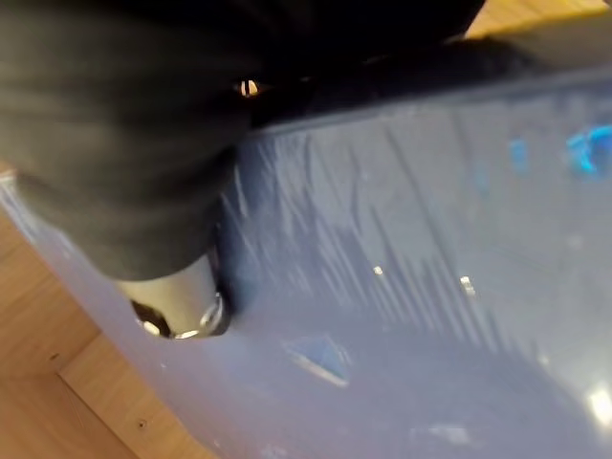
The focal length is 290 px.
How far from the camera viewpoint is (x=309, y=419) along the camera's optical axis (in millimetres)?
118

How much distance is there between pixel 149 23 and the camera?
39 millimetres

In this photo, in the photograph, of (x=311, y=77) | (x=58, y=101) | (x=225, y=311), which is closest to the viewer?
(x=58, y=101)

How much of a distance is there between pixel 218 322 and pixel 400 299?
2.34 inches

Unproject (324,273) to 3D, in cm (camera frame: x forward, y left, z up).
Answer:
(7.2, -0.7, -0.8)

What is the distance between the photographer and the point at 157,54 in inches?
1.68

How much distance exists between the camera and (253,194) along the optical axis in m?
0.070

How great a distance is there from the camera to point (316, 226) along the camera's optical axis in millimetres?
66

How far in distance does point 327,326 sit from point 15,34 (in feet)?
0.265

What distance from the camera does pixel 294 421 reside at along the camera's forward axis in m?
0.123

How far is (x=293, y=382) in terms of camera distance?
0.107 meters

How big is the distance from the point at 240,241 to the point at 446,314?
0.183 ft

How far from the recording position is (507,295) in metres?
0.062

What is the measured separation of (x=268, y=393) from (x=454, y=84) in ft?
0.406

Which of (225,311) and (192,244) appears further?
(225,311)

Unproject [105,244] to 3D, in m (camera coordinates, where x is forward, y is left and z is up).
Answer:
(0.066, 0.044, -0.001)

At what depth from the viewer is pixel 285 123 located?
0.187 ft

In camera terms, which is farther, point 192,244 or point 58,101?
point 192,244

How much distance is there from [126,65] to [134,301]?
0.063 meters

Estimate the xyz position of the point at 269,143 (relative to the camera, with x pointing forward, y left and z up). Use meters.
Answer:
(0.061, 0.006, 0.020)

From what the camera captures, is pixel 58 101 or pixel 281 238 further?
pixel 281 238

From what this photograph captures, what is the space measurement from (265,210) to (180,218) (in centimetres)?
1.9

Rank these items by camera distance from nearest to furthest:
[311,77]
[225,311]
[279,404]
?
[311,77] → [225,311] → [279,404]
